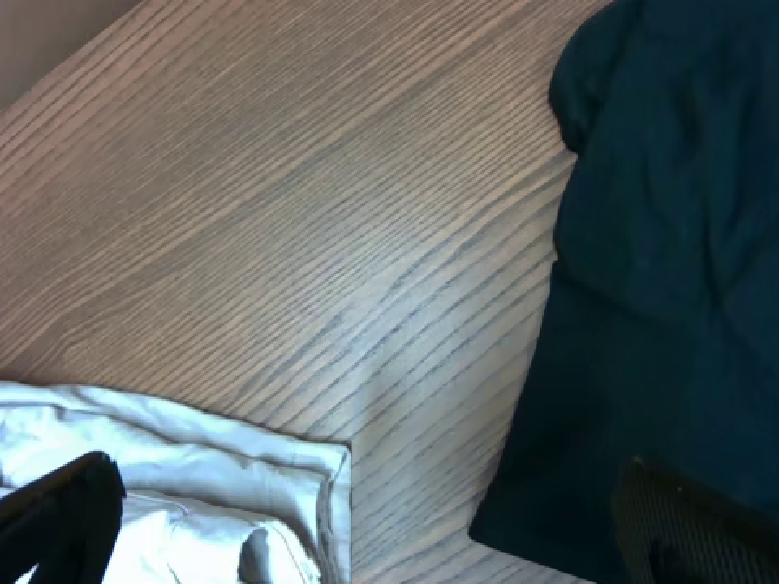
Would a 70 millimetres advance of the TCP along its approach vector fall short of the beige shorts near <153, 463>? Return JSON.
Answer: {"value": true}
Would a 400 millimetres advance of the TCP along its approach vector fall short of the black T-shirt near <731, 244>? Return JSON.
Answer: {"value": false}
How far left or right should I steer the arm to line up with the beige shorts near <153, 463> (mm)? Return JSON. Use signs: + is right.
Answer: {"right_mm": -126}
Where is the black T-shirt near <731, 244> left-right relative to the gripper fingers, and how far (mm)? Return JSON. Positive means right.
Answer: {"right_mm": 182}
